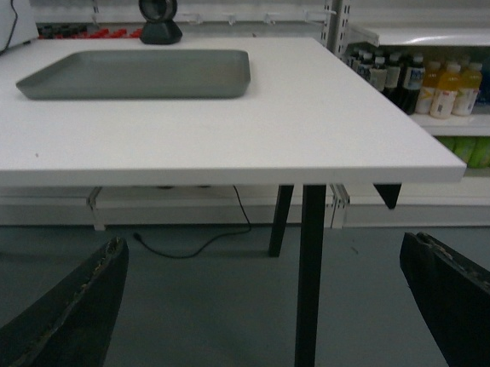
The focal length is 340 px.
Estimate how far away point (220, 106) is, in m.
0.474
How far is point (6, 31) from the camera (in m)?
0.758
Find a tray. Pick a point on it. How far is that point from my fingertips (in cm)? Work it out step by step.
Where the fingertips would meet: at (263, 246), depth ≈ 10.1 cm
Tray: at (225, 65), depth ≈ 66.0 cm
Forward = object depth - fingertip depth = 66.0 - 10.1 = 55.9 cm
Right of the fingertips ≈ -2.3 cm
Down from the fingertips ≈ -22.4 cm
Total distance = √(forward² + right² + down²) = √(55.9² + (-2.3)² + (-22.4)²) = 60.3 cm
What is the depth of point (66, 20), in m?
1.299
